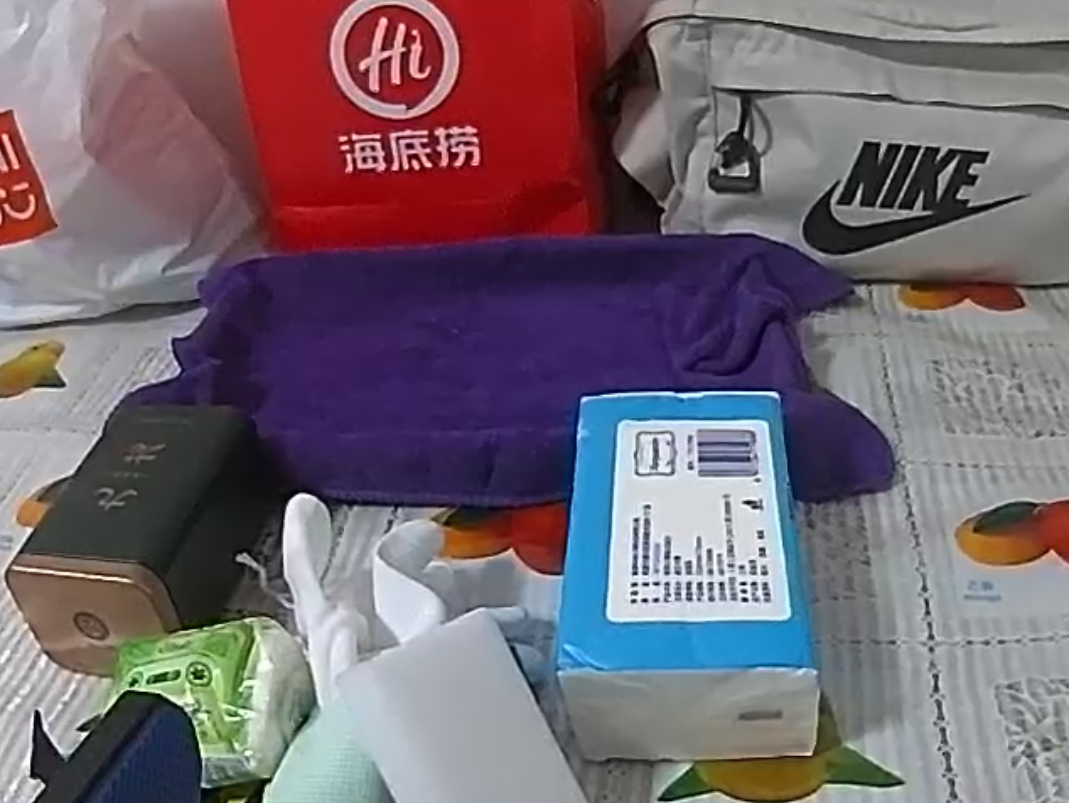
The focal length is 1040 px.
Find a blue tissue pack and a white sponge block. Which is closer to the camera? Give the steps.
Blue tissue pack: at (682, 625), depth ~ 35.0 cm
White sponge block: at (447, 716), depth ~ 31.0 cm
Depths: 31.0 < 35.0
Closer: white sponge block
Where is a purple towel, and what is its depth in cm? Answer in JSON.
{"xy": [390, 373], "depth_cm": 58.6}
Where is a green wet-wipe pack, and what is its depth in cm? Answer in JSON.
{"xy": [241, 677], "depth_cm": 33.0}
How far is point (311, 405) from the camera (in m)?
0.560
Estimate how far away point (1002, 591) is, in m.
0.426
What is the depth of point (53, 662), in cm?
41.1
